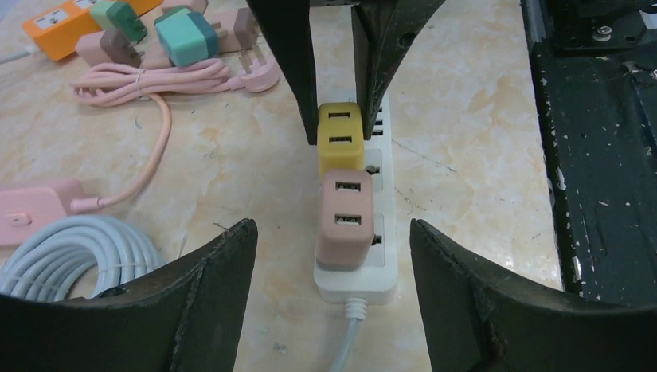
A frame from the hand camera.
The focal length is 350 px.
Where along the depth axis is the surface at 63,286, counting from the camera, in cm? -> approximately 24.7cm
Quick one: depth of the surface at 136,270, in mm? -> approximately 219mm
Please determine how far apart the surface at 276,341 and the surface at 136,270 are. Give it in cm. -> approximately 10.0cm
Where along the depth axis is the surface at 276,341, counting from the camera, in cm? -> approximately 21.5cm
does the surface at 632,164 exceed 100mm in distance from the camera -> yes
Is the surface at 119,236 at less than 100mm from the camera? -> no
